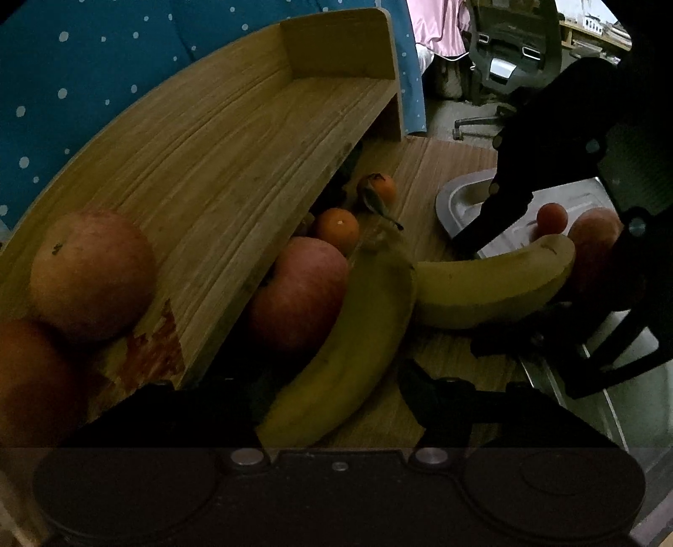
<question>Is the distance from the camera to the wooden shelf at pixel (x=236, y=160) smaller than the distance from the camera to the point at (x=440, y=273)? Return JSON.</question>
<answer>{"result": false}</answer>
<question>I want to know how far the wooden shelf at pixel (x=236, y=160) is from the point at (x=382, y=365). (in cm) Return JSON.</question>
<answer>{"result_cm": 15.7}</answer>
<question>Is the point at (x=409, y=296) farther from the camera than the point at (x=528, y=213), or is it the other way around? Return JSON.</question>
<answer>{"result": "point at (x=528, y=213)"}</answer>
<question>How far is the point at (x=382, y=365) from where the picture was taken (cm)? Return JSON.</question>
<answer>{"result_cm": 14.1}</answer>
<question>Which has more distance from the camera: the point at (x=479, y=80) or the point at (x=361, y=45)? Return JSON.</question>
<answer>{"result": "point at (x=479, y=80)"}</answer>
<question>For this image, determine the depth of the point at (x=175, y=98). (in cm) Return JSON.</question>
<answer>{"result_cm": 16.6}</answer>
